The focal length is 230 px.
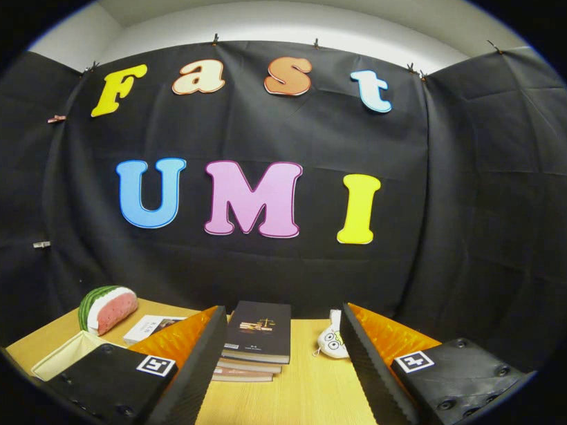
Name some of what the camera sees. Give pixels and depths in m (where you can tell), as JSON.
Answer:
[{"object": "table", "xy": [292, 412]}, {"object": "watermelon-slice toy", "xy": [108, 308], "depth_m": 0.497}]

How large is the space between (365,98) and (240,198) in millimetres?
760

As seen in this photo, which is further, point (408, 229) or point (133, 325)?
point (408, 229)

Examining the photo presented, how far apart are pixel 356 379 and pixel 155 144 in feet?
3.642

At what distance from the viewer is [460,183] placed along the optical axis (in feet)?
2.574

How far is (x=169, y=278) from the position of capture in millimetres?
804

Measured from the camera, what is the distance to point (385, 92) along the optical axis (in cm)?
88.4

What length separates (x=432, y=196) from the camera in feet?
3.011

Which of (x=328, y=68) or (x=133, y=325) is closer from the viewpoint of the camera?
(x=133, y=325)

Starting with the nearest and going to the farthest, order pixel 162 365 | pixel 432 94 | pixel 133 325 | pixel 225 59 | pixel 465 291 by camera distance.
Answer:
pixel 162 365 → pixel 133 325 → pixel 465 291 → pixel 225 59 → pixel 432 94

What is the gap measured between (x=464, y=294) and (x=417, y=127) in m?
0.930

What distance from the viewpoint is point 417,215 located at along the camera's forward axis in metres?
0.946

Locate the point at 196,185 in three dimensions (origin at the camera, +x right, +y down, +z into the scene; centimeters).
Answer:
(-32.7, -11.8, 80.2)

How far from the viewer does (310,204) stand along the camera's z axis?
85.9cm

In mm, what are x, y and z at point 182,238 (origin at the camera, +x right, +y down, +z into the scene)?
(-389, 110, 806)

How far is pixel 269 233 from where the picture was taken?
2.771 ft

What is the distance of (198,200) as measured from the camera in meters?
0.807

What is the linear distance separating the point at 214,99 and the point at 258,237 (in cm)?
66.1
